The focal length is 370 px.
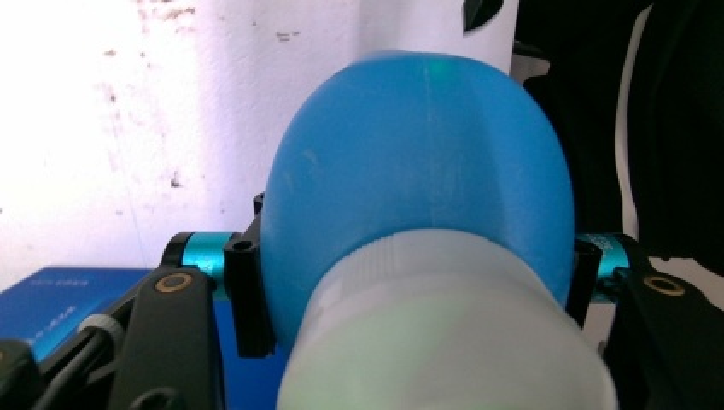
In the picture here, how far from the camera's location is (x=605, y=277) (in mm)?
98

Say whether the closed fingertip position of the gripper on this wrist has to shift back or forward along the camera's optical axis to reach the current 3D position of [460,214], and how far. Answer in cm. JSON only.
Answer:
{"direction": "back", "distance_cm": 3.4}

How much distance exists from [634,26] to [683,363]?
381 mm

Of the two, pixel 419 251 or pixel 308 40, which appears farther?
pixel 308 40

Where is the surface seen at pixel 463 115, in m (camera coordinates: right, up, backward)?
(0.023, 0.020, -0.084)

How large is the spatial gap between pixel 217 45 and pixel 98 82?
0.096 meters

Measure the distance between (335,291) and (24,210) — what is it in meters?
0.371

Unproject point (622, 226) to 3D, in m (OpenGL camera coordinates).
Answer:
(0.292, -0.024, -0.413)

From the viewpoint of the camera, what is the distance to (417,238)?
7.3 cm

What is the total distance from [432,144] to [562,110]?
0.390 m

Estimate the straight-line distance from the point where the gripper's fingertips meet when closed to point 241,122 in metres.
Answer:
0.209

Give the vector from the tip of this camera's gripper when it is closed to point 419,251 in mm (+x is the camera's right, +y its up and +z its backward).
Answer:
(1, -1, 45)

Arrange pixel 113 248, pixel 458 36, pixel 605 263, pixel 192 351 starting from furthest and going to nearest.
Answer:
pixel 113 248
pixel 458 36
pixel 605 263
pixel 192 351

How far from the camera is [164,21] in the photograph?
0.258 meters

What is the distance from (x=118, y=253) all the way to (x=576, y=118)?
18.50 inches

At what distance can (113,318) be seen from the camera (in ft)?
0.273

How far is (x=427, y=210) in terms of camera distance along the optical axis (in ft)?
0.259

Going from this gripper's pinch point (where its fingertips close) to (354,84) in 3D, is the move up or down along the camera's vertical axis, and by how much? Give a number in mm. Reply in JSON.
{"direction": "up", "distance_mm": 37}

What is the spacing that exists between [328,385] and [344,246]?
1.22 inches

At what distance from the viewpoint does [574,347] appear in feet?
0.181

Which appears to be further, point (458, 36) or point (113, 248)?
point (113, 248)

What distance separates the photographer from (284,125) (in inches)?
11.14

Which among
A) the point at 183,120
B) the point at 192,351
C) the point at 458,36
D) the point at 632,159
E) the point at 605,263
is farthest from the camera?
the point at 632,159

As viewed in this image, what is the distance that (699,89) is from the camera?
0.290 metres

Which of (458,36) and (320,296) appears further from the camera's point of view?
(458,36)

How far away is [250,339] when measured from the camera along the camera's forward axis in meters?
0.102

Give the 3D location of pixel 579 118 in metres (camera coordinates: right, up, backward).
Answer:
(0.233, 0.093, -0.395)
